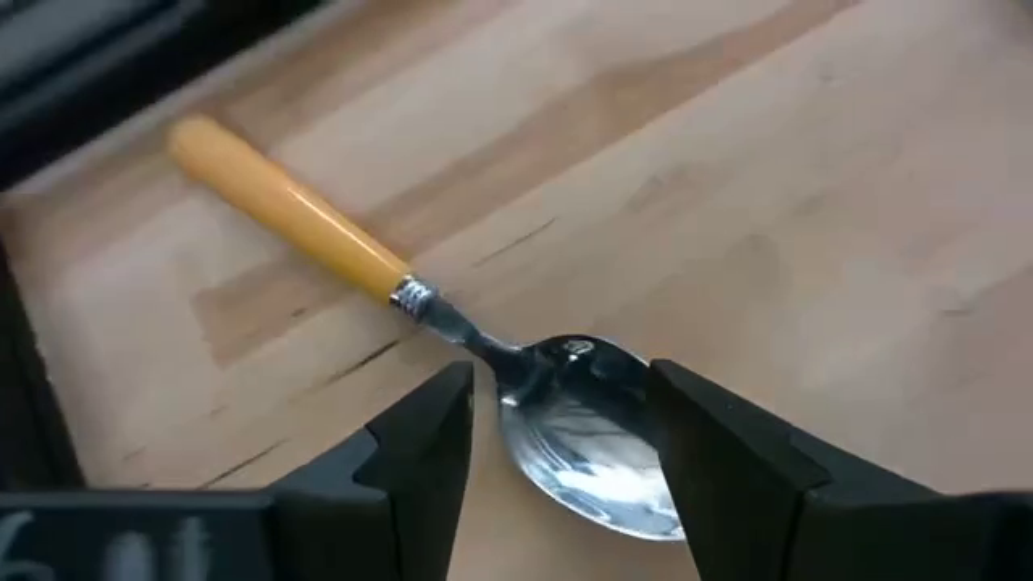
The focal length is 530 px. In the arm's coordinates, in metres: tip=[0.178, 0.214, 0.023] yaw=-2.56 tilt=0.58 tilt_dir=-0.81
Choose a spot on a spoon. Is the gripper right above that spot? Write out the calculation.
Spoon: at (568, 378)
Spot straight below the gripper: (571, 390)
Error right in the image ≈ -0.001 m
Error up in the image ≈ 0.003 m
Image right, in the arm's axes = (cos(yaw), sin(yaw)) = (cos(-2.56), sin(-2.56)) = (-0.836, -0.549)
Image up, in the arm's axes = (-sin(yaw), cos(yaw)) = (0.549, -0.836)
Move = error right × image right + error up × image up = -0.001 × (-0.836, -0.549) + 0.003 × (0.549, -0.836) = (0.002, -0.002) m
New position = tip + move = (0.178, 0.214) + (0.002, -0.002) = (0.180, 0.212) m
Length of the move = √(0.002² + (-0.002)²) = 0.003 m
Lined up (within 0.02 m)? 0.003 < 0.02, so yes
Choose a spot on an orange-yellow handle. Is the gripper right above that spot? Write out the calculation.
Orange-yellow handle: at (213, 154)
Spot straight below the gripper: (571, 390)
Error right in the image ≈ -0.104 m
Error up in the image ≈ 0.070 m
Image right, in the arm's axes = (cos(yaw), sin(yaw)) = (cos(-2.56), sin(-2.56)) = (-0.836, -0.549)
Image up, in the arm's axes = (-sin(yaw), cos(yaw)) = (0.549, -0.836)
Move = error right × image right + error up × image up = -0.104 × (-0.836, -0.549) + 0.070 × (0.549, -0.836) = (0.125, -0.001) m
New position = tip + move = (0.178, 0.214) + (0.125, -0.001) = (0.303, 0.213) m
Length of the move = √(0.125² + (-0.001)²) = 0.125 m
Lined up (within 0.02 m)? 0.125 ≥ 0.02, so no
